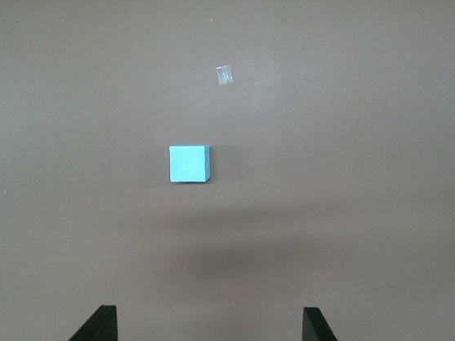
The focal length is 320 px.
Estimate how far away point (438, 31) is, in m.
0.519
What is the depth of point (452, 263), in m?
0.598
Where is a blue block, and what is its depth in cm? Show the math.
Pixel: (190, 159)
Edge pixels: (170, 163), (209, 163)
Apparent size = 209 - 170 = 39 px
Physical size ~ 6.7 cm
Distance from the camera = focal length * physical size / apparent size = 320 * 6.7 / 39 = 55.0 cm
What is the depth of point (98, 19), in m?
0.540
